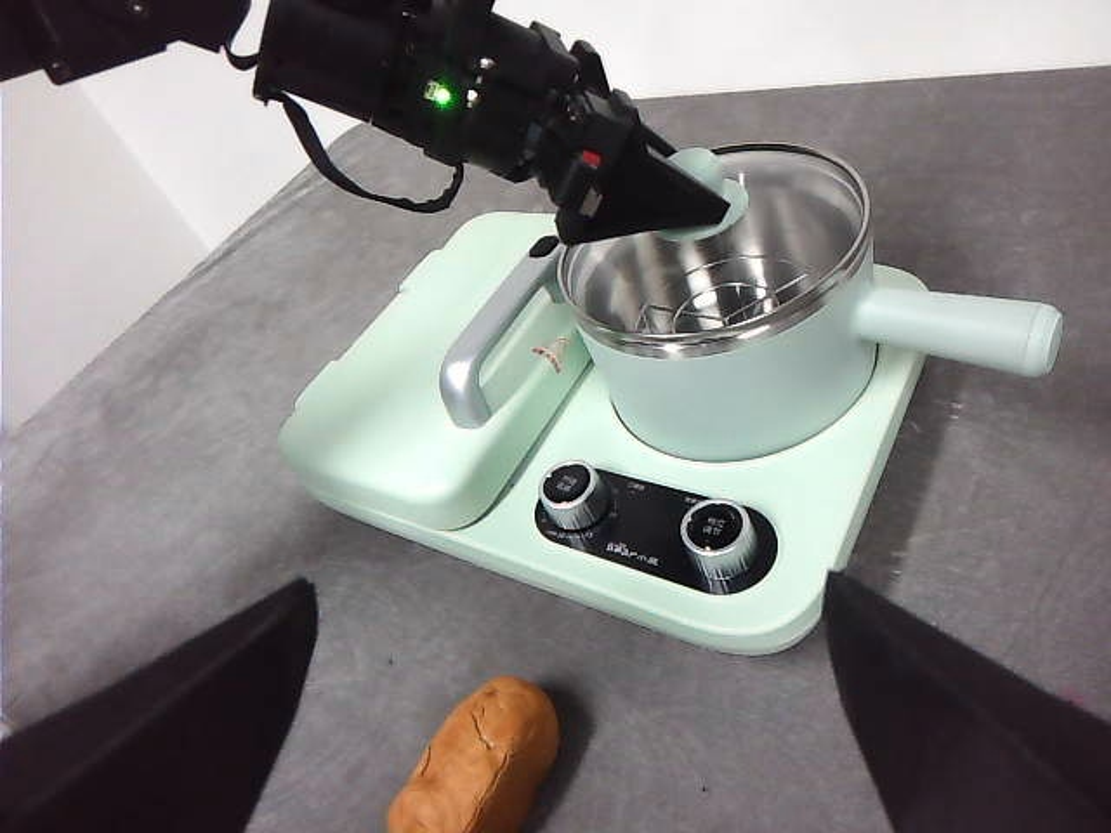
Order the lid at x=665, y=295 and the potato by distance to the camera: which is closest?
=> the potato
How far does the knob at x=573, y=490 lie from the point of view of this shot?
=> around 41.0 cm
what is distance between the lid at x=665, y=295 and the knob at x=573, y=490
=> around 12.0 cm
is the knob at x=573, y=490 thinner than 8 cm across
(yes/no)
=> yes
